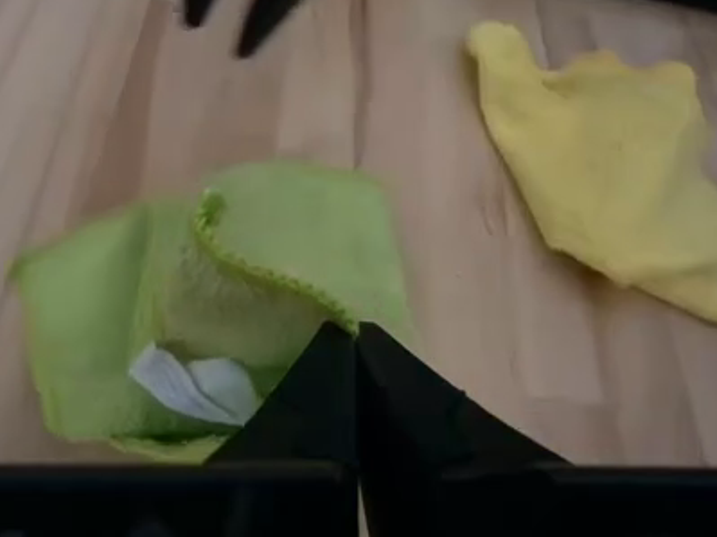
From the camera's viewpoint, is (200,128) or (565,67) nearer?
(200,128)

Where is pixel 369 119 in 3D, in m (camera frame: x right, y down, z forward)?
(0.006, -0.092, 0.359)

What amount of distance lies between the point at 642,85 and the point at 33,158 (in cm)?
35.6

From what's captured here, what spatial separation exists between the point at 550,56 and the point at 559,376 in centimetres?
24.7

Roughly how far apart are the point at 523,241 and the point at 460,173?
55 mm

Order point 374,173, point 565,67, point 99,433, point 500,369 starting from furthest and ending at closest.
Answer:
point 565,67 → point 374,173 → point 500,369 → point 99,433

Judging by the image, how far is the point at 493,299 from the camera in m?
0.32

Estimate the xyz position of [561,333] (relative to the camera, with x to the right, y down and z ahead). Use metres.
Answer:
(0.106, 0.034, 0.318)

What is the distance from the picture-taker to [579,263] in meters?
0.34

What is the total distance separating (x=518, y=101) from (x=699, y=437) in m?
0.21

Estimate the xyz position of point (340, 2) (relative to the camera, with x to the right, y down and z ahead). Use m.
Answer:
(-0.013, -0.188, 0.406)

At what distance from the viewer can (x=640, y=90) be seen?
36.6 centimetres

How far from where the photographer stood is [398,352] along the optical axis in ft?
0.30

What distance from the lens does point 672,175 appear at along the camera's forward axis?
0.35 metres

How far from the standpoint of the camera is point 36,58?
31.9 cm

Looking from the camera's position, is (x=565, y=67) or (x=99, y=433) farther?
(x=565, y=67)

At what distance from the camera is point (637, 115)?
357mm

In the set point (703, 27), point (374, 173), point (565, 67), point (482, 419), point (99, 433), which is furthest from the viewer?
point (703, 27)

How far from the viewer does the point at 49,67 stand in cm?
31.8

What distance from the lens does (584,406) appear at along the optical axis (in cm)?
30.1

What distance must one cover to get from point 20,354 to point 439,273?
0.680 feet

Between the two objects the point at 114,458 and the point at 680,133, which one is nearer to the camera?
the point at 114,458

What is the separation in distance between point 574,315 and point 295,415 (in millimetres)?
285
